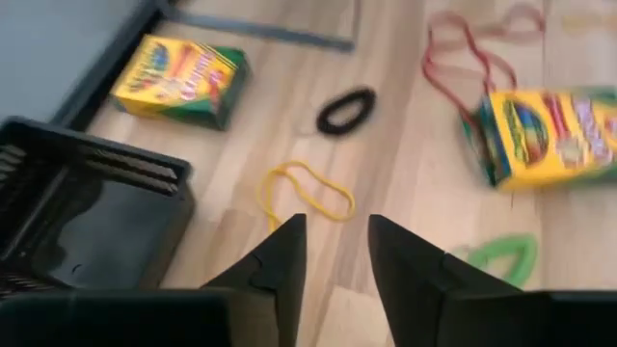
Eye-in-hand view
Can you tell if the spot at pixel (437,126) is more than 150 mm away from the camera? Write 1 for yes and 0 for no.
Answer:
1
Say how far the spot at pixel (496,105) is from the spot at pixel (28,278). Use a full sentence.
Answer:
The vector from the spot at pixel (496,105) to the spot at pixel (28,278) has a length of 374 mm.
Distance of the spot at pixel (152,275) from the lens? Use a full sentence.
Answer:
The distance from the camera to the spot at pixel (152,275) is 207 mm.
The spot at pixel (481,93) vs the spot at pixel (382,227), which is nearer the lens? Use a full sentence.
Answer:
The nearer to the camera, of the spot at pixel (481,93) and the spot at pixel (382,227), is the spot at pixel (382,227).
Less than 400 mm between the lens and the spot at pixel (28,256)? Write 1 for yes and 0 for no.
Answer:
1
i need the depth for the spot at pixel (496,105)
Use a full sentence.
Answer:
The distance between the lens and the spot at pixel (496,105) is 236 mm.
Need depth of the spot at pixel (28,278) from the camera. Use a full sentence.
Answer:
The spot at pixel (28,278) lies at roughly 229 mm from the camera.
